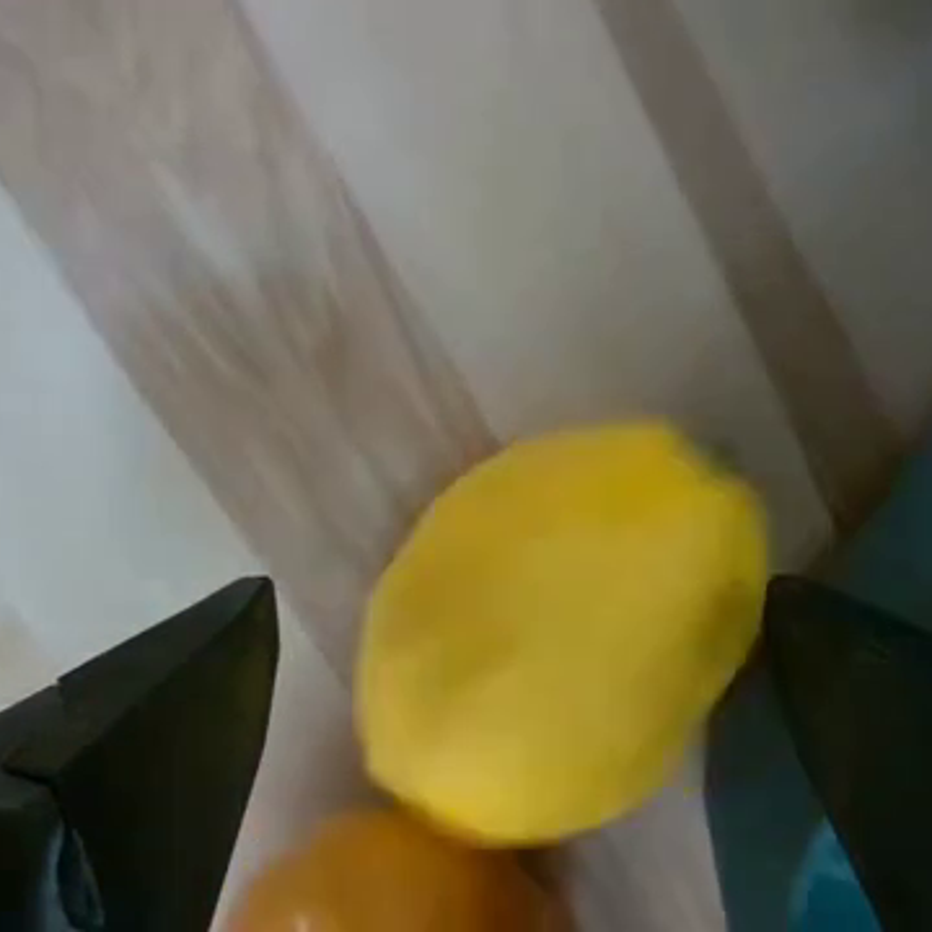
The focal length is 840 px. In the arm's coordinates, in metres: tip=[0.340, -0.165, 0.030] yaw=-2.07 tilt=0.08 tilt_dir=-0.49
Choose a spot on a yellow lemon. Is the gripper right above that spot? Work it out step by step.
Yellow lemon: at (563, 630)
Going straight down, the gripper lands at: (520, 623)
Error right in the image ~ 0.005 m
Error up in the image ~ 0.001 m
Image right, in the arm's axes = (cos(yaw), sin(yaw)) = (cos(-2.07), sin(-2.07)) = (-0.479, -0.878)
Image up, in the arm's axes = (-sin(yaw), cos(yaw)) = (0.878, -0.479)
Move = error right * image right + error up * image up = 0.005 * (-0.479, -0.878) + 0.001 * (0.878, -0.479) = (-0.002, -0.005) m
New position = tip + move = (0.340, -0.165) + (-0.002, -0.005) = (0.338, -0.170) m
Distance to move = sqrt((-0.002)**2 + (-0.005)**2) = 0.005 m
Lined up (within 0.02 m)? 0.005 < 0.02, so yes
